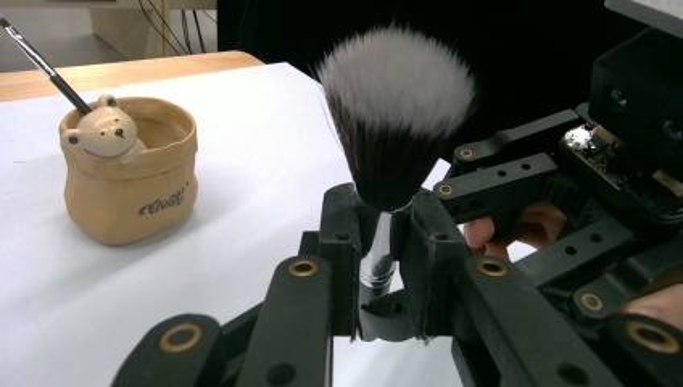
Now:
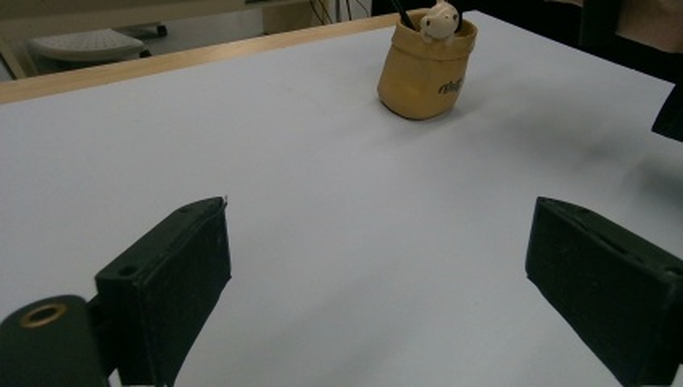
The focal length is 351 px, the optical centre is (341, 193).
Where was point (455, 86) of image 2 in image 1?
[169, 202]
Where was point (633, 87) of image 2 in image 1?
hidden
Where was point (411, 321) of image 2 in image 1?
out of view
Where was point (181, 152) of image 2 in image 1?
out of view
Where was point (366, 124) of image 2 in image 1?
[27, 263]
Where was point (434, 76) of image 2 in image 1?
[124, 198]
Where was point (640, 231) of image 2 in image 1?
out of view
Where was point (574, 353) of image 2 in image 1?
out of view
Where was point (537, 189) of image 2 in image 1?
hidden
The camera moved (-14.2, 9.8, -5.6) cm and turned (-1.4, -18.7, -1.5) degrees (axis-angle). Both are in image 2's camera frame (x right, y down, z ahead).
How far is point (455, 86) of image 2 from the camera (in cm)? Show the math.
In image 1: (169, 202)
Lens distortion: small
Without the rotation = (169, 202) rotated by (1.4, 18.7, 1.5) degrees = (295, 190)
Parallax in x = 295 - 455 = -160 px
Pixels from centre = 295 - 341 = -46 px
Depth = (focal length * move right - pixels from centre * move ahead) / parallax = (351 * (-14.2) - (-46) * (-5.6)) / (-160) = (-4984.2 - 257.6) / (-160) = -5241.8 / (-160) = 32.8 cm
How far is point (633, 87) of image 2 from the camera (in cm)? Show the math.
In image 1: hidden, so can't triangulate
Estimated depth: about 43.6 cm
